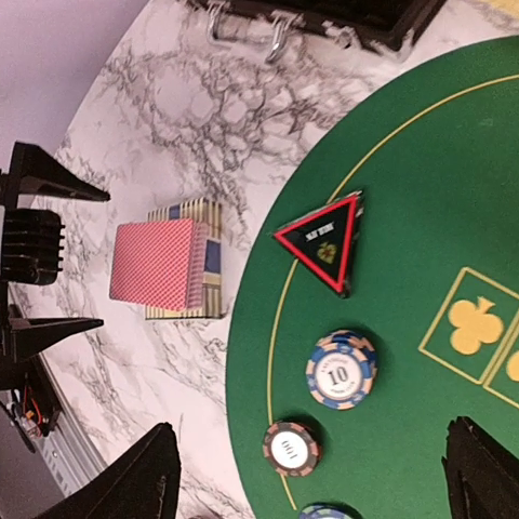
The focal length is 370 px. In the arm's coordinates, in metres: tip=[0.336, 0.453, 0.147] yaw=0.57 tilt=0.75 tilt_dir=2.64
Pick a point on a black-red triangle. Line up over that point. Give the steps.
Black-red triangle: at (320, 238)
Going straight down, the gripper lands at: (400, 380)
Offset right in the picture ~ -0.046 m
Offset up in the picture ~ 0.088 m
Picture right, in the arm's axes = (cos(yaw), sin(yaw)) = (cos(0.57), sin(0.57)) = (0.842, 0.540)
Picture up, in the arm's axes = (-sin(yaw), cos(yaw)) = (-0.540, 0.842)
Move = offset right * picture right + offset up * picture up = -0.046 * (0.842, 0.540) + 0.088 * (-0.540, 0.842) = (-0.086, 0.049) m
Goal = tip + move = (0.336, 0.453) + (-0.086, 0.049) = (0.250, 0.502) m
Length of the move = sqrt((-0.086)**2 + 0.049**2) = 0.099 m
Already lined up (within 0.02 m)? 0.099 >= 0.02, so no
